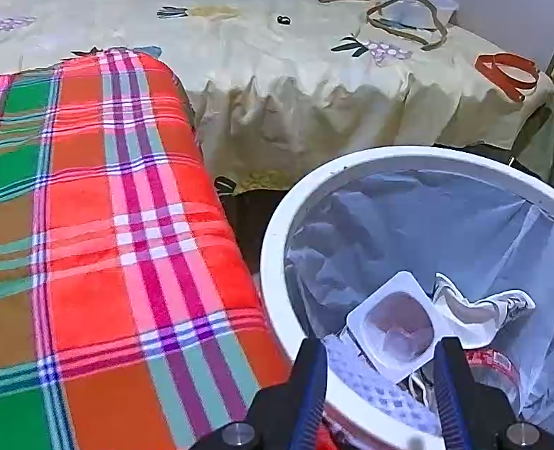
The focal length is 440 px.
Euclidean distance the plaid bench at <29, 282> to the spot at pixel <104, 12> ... 81.5 cm
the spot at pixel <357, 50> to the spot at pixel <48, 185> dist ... 62.8 cm
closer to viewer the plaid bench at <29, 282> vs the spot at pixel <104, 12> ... the plaid bench at <29, 282>
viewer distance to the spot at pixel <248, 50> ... 67.7 cm
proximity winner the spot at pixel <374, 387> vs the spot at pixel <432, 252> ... the spot at pixel <374, 387>
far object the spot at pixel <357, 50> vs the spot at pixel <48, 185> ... the spot at pixel <357, 50>
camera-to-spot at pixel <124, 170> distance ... 28.0 cm
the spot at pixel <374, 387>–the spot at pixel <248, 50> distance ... 58.0 cm
